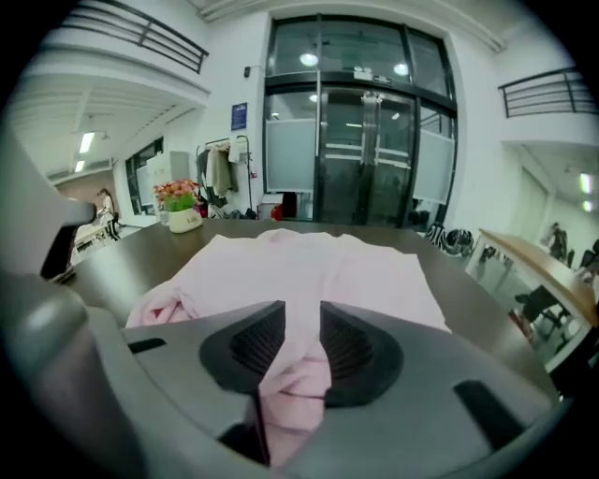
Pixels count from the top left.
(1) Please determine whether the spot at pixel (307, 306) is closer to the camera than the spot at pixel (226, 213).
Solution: yes
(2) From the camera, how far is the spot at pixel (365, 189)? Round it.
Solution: 2.2 m
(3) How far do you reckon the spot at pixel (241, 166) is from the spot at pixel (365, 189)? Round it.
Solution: 2.1 m
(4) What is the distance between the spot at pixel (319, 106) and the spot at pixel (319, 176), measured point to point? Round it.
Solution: 1.1 m
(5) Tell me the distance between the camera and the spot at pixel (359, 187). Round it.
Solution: 2.2 m
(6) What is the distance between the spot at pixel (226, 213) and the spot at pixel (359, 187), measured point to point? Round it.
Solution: 2.4 m
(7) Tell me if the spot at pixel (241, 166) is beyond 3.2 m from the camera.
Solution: no
